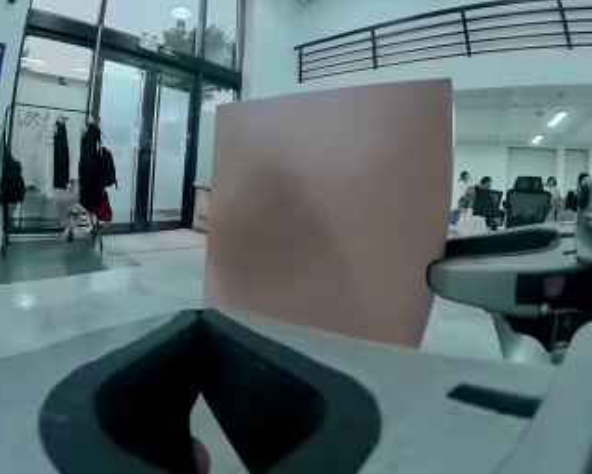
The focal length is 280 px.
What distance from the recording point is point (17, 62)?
1467 millimetres

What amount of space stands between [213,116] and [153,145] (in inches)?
48.28

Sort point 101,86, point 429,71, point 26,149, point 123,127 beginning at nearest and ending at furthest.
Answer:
point 26,149 → point 101,86 → point 123,127 → point 429,71

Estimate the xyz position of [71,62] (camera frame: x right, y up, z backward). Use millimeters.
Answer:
(-2479, 1990, -2102)

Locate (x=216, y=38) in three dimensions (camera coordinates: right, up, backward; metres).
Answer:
(-1.134, 3.347, -3.869)

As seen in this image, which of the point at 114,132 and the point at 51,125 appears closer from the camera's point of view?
the point at 51,125

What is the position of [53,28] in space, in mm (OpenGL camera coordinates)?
(-2563, 2299, -1755)

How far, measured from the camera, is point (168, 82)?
129.30 inches

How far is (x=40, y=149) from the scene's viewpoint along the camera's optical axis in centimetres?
190.5

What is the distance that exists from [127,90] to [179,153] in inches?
47.87

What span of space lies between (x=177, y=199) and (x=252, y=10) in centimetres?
369.2

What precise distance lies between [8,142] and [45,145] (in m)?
0.447

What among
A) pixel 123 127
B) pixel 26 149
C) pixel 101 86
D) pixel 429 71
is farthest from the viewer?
pixel 429 71

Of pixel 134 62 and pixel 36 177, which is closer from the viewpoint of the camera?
pixel 36 177

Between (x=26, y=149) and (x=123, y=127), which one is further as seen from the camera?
(x=123, y=127)

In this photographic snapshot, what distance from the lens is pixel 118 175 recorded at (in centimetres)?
301.1

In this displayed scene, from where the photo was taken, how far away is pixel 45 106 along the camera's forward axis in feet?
6.166

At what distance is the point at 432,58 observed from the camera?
392.4cm

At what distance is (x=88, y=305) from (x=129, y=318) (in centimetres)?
7.8

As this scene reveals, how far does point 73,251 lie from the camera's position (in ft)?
7.743

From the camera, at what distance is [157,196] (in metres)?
3.581

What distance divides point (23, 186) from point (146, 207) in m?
1.737

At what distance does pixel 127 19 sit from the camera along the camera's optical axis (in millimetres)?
2511
